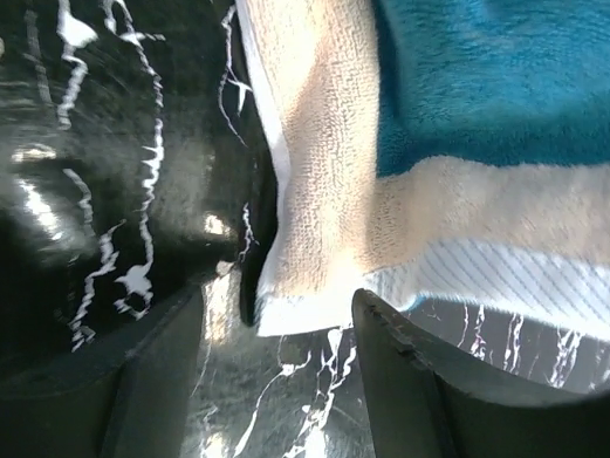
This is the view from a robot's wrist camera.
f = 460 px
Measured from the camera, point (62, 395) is 58 millimeters away.
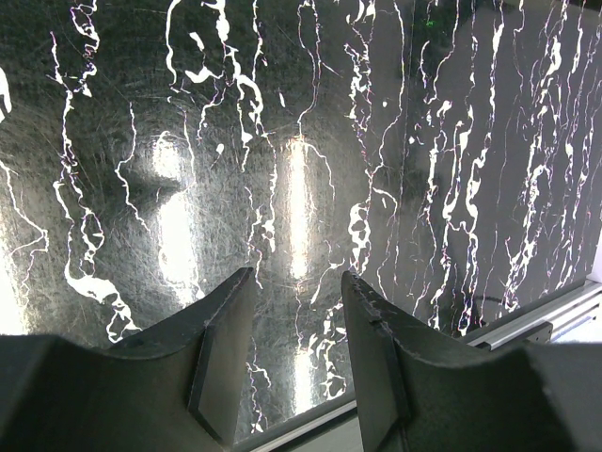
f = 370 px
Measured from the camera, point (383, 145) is 332 millimeters away.
